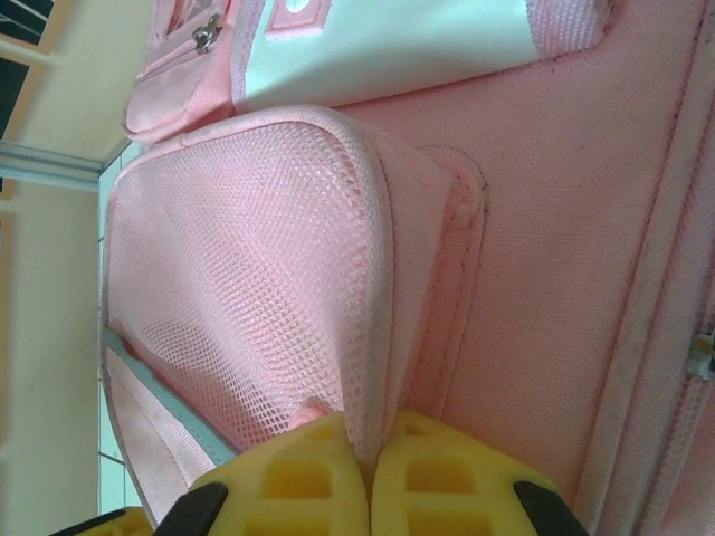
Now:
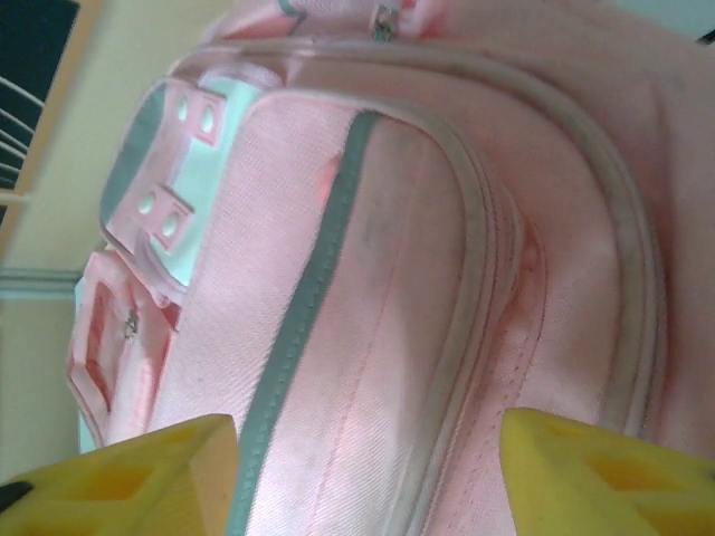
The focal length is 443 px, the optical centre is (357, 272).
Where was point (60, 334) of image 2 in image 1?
[80, 228]
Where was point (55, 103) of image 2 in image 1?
out of view
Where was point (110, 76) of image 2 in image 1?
out of view
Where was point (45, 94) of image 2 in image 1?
out of view
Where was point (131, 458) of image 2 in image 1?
on the gripper
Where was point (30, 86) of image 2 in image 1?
out of view
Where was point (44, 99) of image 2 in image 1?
out of view
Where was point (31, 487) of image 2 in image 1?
on the gripper
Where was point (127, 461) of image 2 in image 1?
on the gripper
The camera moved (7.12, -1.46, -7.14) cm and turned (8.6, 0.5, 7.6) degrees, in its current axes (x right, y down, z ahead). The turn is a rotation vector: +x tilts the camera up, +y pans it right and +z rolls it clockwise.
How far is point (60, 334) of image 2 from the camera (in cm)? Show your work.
Same point in image 1: (80, 228)
Lens distortion: small
Without the rotation = (80, 228) rotated by (-8.6, -0.5, -7.6) degrees = (75, 332)
Shift in x = 75 - 60 = 15 px
Pixels from centre = 75 - 357 = -282 px
Depth = (focal length * move right - pixels from centre * move ahead) / shift = (443 * 7.12 - (-282) * (-7.14)) / 15 = (3154.16 - 2013.48) / 15 = 1140.68 / 15 = 76.0 cm
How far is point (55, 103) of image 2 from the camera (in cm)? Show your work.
Same point in image 1: out of view, so can't triangulate
Estimated depth ~ 42.0 cm
